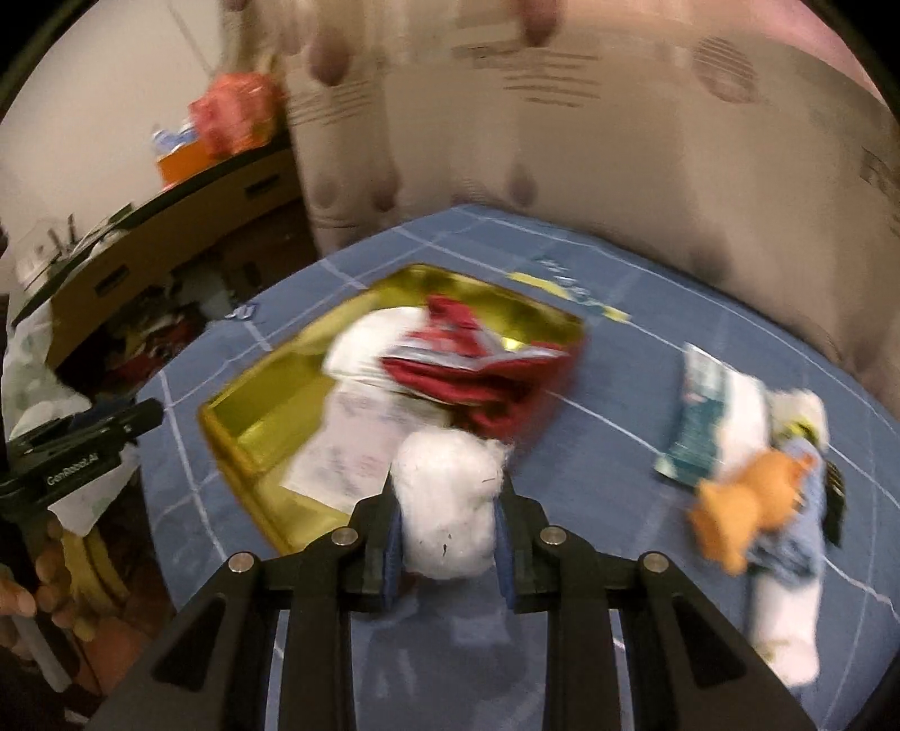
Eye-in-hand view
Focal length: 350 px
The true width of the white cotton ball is 28 millimeters.
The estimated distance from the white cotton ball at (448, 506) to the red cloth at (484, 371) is 113 millimeters.
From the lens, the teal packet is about 188 millimeters away.
